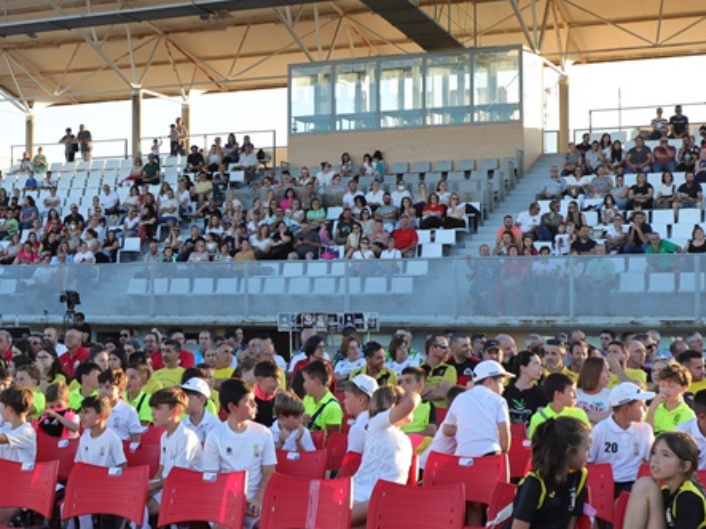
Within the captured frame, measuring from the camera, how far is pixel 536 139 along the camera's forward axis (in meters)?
30.3

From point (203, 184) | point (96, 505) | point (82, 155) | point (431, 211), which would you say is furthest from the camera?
point (82, 155)

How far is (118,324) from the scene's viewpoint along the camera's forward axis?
20.4 metres

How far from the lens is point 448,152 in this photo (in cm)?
3029

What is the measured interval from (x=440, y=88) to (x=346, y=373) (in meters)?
18.9

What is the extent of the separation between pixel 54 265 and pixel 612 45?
19.1 meters

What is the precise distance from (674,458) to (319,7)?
95.1 ft

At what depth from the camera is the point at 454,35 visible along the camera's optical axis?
107 ft

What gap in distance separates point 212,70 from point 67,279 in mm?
18646

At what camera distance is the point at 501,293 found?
18.3m

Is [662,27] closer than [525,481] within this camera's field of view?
No

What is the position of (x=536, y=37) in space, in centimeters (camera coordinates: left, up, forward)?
(-473, 589, 3303)

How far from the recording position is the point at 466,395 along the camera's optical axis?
8341mm

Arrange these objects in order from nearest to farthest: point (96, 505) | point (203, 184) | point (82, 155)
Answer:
point (96, 505)
point (203, 184)
point (82, 155)

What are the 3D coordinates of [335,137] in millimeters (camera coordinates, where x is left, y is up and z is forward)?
(453, 3170, 31604)

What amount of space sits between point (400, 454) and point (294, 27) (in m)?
27.1

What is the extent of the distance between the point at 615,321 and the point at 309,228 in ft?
25.1

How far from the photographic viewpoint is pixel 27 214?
96.5ft

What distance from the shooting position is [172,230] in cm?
2637

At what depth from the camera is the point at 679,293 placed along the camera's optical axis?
1727cm

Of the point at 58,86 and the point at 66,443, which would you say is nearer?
the point at 66,443

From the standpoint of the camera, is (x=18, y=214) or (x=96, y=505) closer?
(x=96, y=505)

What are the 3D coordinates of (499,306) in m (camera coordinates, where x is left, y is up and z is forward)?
(-2.08, -0.60, 18.28)
